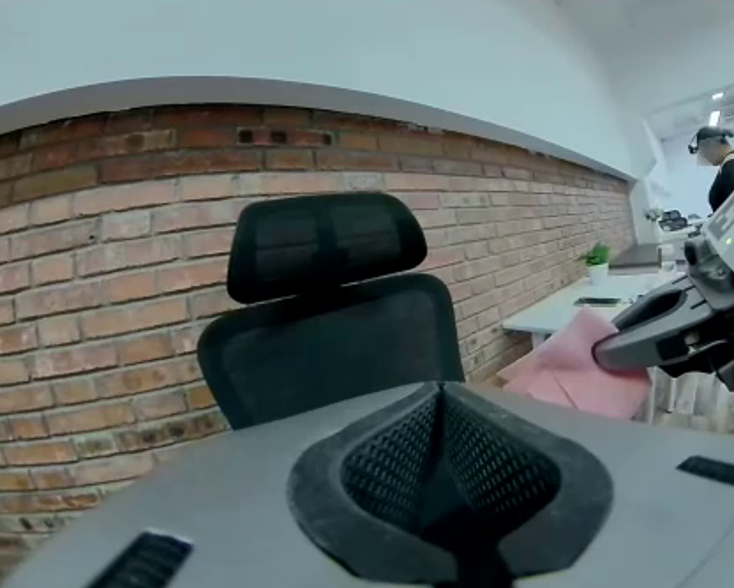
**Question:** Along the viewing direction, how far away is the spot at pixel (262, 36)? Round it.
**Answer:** 0.42 m

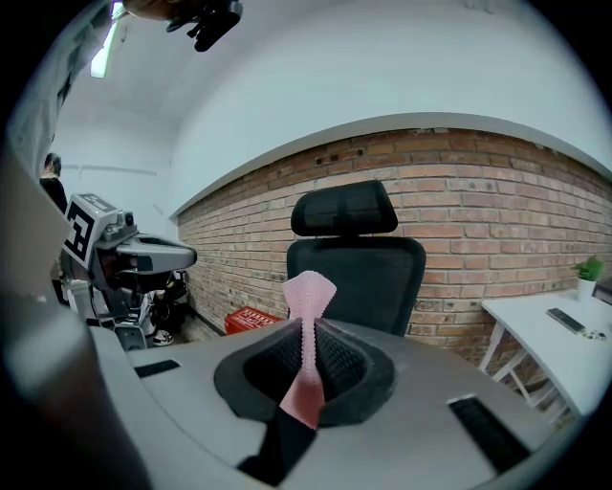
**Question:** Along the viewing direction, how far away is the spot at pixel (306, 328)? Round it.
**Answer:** 0.10 m

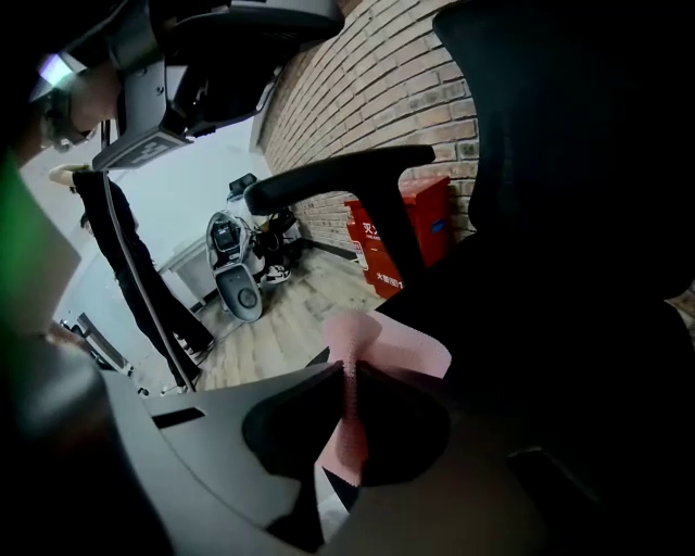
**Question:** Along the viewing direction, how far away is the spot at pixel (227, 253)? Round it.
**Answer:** 1.18 m

